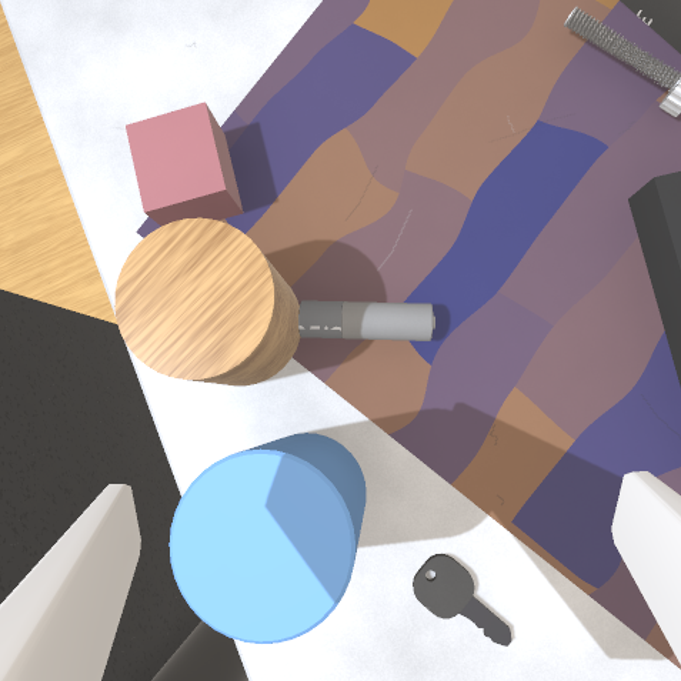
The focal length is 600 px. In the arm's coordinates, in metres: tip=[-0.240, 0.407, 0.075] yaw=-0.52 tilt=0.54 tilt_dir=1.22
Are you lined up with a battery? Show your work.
Battery: at (366, 320)
Spot straight below the gripper: (381, 454)
Gap right in the image ~ -0.004 m
Gap up in the image ~ 0.049 m
Image right, in the arm's axes = (cos(yaw), sin(yaw)) = (cos(-0.52), sin(-0.52)) = (0.868, -0.497)
Image up, in the arm's axes = (-sin(yaw), cos(yaw)) = (0.497, 0.868)
Move = gap right * image right + gap up * image up = -0.004 * (0.868, -0.497) + 0.049 * (0.497, 0.868) = (0.021, 0.045) m
Goal = tip + move = (-0.240, 0.407) + (0.021, 0.045) = (-0.219, 0.452) m
Distance to move = sqrt(0.021**2 + 0.045**2) = 0.050 m
Lined up (within 0.02 m)? 0.050 >= 0.02, so no
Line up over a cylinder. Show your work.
Cylinder: at (270, 537)
Spot straight below the gripper: (381, 454)
Gap right in the image ~ -0.026 m
Gap up in the image ~ -0.013 m
Image right, in the arm's axes = (cos(yaw), sin(yaw)) = (cos(-0.52), sin(-0.52)) = (0.868, -0.497)
Image up, in the arm's axes = (-sin(yaw), cos(yaw)) = (0.497, 0.868)
Move = gap right * image right + gap up * image up = -0.026 * (0.868, -0.497) + (-0.013) * (0.497, 0.868) = (-0.029, 0.002) m
Goal = tip + move = (-0.240, 0.407) + (-0.029, 0.002) = (-0.269, 0.409) m
Distance to move = sqrt((-0.029)**2 + 0.002**2) = 0.029 m
Lined up before moving (within 0.02 m)? 0.029 >= 0.02, so no
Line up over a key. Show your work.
Key: at (456, 597)
Spot straight below the gripper: (381, 454)
Gap right in the image ~ 0.025 m
Gap up in the image ~ -0.052 m
Image right, in the arm's axes = (cos(yaw), sin(yaw)) = (cos(-0.52), sin(-0.52)) = (0.868, -0.497)
Image up, in the arm's axes = (-sin(yaw), cos(yaw)) = (0.497, 0.868)
Move = gap right * image right + gap up * image up = 0.025 * (0.868, -0.497) + (-0.052) * (0.497, 0.868) = (-0.004, -0.058) m
Goal = tip + move = (-0.240, 0.407) + (-0.004, -0.058) = (-0.244, 0.349) m
Distance to move = sqrt((-0.004)**2 + (-0.058)**2) = 0.058 m
Lined up before moving (within 0.02 m)? 0.058 >= 0.02, so no
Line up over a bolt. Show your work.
Bolt: at (640, 60)
Spot straight below the gripper: (381, 454)
Gap right in the image ~ 0.102 m
Gap up in the image ~ 0.145 m
Image right, in the arm's axes = (cos(yaw), sin(yaw)) = (cos(-0.52), sin(-0.52)) = (0.868, -0.497)
Image up, in the arm's axes = (-sin(yaw), cos(yaw)) = (0.497, 0.868)
Move = gap right * image right + gap up * image up = 0.102 * (0.868, -0.497) + 0.145 * (0.497, 0.868) = (0.161, 0.075) m
Goal = tip + move = (-0.240, 0.407) + (0.161, 0.075) = (-0.079, 0.482) m
Distance to move = sqrt(0.161**2 + 0.075**2) = 0.178 m
Lined up before moving (within 0.02 m)? 0.178 >= 0.02, so no
